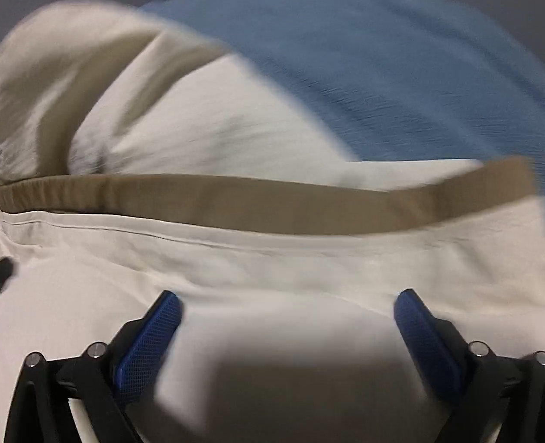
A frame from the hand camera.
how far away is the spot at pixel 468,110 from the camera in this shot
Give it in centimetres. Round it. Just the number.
15

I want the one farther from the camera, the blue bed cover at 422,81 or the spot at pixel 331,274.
blue bed cover at 422,81

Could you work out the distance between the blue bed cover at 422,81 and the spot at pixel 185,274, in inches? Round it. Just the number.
9

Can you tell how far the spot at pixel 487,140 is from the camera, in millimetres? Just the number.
131

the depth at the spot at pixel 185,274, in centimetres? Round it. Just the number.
12

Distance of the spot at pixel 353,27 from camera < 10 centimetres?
no

